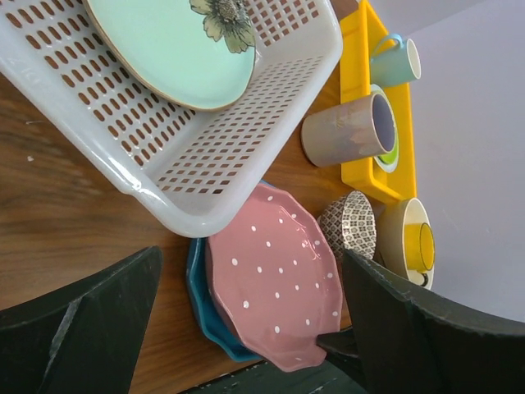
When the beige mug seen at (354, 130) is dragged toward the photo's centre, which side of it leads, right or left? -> Left
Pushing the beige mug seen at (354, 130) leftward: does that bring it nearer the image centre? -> Yes
